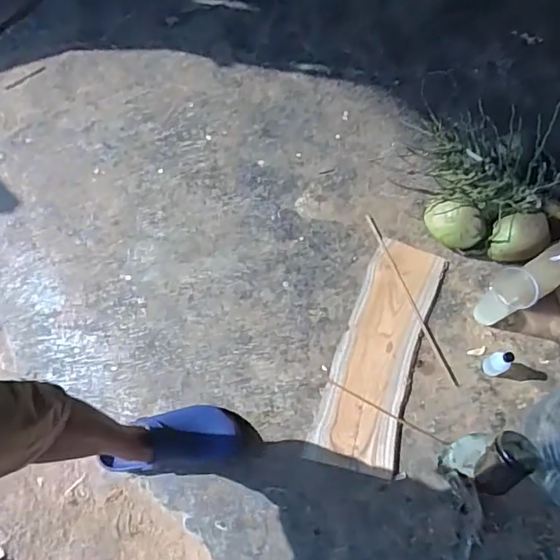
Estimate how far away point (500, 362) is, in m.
1.017
